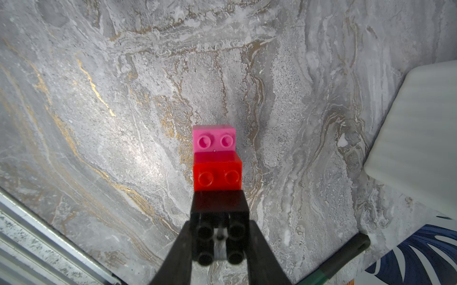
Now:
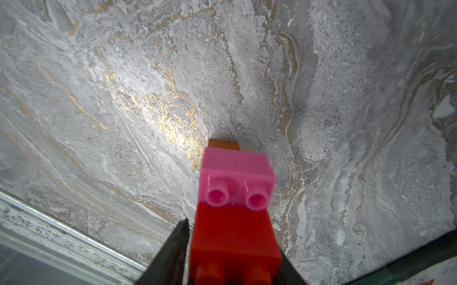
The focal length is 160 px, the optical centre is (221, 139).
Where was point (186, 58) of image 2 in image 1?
[193, 77]
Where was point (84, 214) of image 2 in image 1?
[56, 199]
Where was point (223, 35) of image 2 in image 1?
[220, 68]
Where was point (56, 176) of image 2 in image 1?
[42, 153]
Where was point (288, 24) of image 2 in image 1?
[260, 72]
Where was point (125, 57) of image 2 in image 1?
[149, 65]
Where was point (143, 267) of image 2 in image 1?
[103, 270]
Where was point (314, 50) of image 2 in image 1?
[273, 91]
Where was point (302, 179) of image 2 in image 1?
[262, 181]
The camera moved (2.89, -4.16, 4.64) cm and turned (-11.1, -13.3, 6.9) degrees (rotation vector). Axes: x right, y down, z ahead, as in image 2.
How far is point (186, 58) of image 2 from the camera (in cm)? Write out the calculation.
Match in image 1: (193, 77)
Lens distortion: small, but non-square pixels can throw off triangulation
Depth by eye ≈ 13.5 cm
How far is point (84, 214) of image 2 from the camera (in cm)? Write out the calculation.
Match in image 1: (56, 199)
Lens distortion: small
Without the rotation = (56, 199) rotated by (11.1, 13.3, -6.9) degrees = (129, 172)
Parallax in x = 129 - 84 = 45 px
Pixels from centre = 129 - 221 = -92 px
Depth = (focal length · move right - pixels from centre · move ahead) / parallax = (160 · 2.89 - (-92) · 4.64) / 45 = (462.4 - (-426.88)) / 45 = 889.28 / 45 = 19.8 cm
